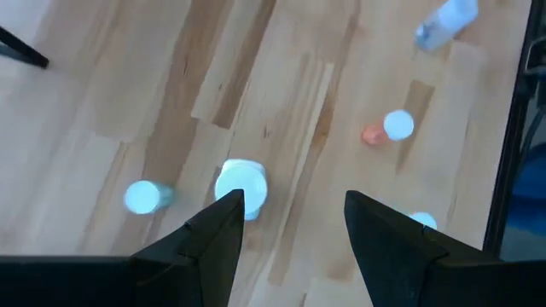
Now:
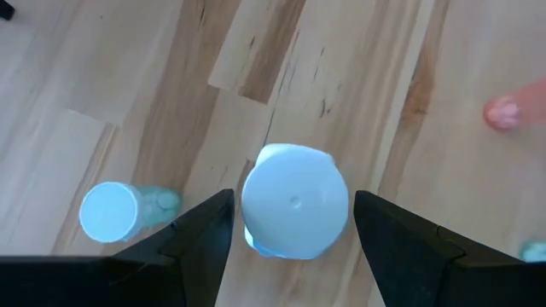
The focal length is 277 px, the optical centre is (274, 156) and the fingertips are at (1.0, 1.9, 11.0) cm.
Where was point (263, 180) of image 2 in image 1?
[224, 183]
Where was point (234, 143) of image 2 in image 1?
[208, 156]
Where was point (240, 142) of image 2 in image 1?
[211, 155]
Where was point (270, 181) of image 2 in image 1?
[228, 184]
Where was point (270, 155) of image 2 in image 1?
[228, 168]
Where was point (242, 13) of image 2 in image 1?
[213, 67]
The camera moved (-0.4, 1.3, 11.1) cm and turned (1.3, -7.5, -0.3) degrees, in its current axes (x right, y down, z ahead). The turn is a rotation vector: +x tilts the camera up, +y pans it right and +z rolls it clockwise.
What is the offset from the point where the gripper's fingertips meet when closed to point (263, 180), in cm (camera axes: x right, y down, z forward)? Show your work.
Same point in image 1: (224, 183)
Lens distortion: small
Without the rotation = (224, 183) rotated by (-1.3, 7.5, 0.3) degrees = (261, 189)
Shift in y = 189 − 180 = 9 px, too small to triangulate
Depth ≈ 9.4 cm
Right of the camera = (x − centre x) × depth / focal length = (263 − 274) × 9.4 / 277 = -0.4 cm
Down from the camera = (y − centre y) × depth / focal length = (180 − 156) × 9.4 / 277 = 0.8 cm
From the fingertips = (right, down, depth) − fingertips = (-0.4, 0.8, 9.4) − (1.0, 1.9, 11.0) = (-1.4, -1.1, -1.6) cm
Would closing now pinch that exact spot? maybe
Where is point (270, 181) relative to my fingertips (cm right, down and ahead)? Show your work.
Same point in image 1: (228, 184)
Lens distortion: small
Without the rotation = (228, 184) rotated by (-1.3, 7.5, 0.3) degrees = (264, 190)
Shift in y = 190 − 181 = 9 px, too small to triangulate
Depth ≈ 9.4 cm
Right of the camera = (x − centre x) × depth / focal length = (270 − 274) × 9.4 / 277 = -0.1 cm
Down from the camera = (y − centre y) × depth / focal length = (181 − 156) × 9.4 / 277 = 0.8 cm
From the fingertips = (right, down, depth) − fingertips = (-0.1, 0.8, 9.4) − (1.0, 1.9, 11.0) = (-1.1, -1.1, -1.6) cm
Would closing now pinch that exact spot? maybe
